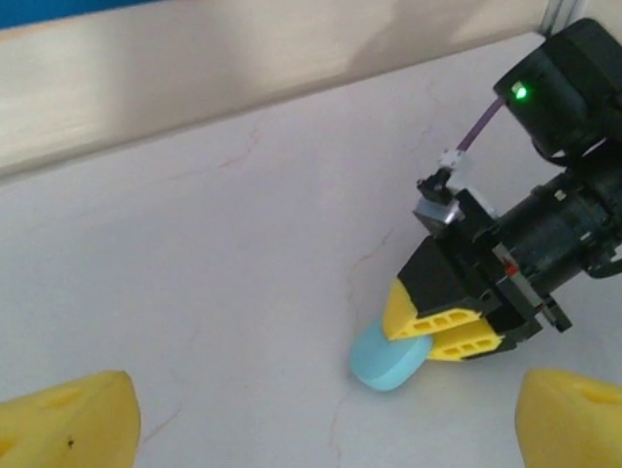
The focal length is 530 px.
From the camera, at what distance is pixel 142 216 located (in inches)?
18.64

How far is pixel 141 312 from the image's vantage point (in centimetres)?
40.7

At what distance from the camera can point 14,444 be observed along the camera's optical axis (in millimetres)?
72

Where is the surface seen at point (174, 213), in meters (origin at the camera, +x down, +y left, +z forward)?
(-0.019, 0.122, 0.476)

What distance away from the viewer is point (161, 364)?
14.94 inches

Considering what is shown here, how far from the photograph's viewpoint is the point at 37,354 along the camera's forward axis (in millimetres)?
381

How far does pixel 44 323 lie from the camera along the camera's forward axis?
39.8 cm

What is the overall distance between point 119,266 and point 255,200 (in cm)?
13.1

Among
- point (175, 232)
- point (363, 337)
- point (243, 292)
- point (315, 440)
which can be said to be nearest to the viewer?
point (315, 440)

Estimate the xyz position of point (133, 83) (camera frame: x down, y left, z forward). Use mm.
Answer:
(-150, 177, 523)

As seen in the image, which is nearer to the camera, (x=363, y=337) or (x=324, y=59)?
(x=363, y=337)

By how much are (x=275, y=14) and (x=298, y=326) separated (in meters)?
0.334

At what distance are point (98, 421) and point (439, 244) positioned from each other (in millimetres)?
290

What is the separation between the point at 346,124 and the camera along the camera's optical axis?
57.4 cm

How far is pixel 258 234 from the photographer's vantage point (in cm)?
46.5

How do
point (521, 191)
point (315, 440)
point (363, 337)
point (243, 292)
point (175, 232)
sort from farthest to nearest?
point (521, 191) > point (175, 232) > point (243, 292) > point (363, 337) > point (315, 440)

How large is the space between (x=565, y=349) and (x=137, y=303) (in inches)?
12.76

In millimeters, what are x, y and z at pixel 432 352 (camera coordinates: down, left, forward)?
(79, -82, 364)

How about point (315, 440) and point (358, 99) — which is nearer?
point (315, 440)

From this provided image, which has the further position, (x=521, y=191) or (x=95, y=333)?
(x=521, y=191)

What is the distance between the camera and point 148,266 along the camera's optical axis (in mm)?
437

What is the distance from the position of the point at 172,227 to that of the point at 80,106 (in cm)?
16.4

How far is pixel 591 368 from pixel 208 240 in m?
0.313
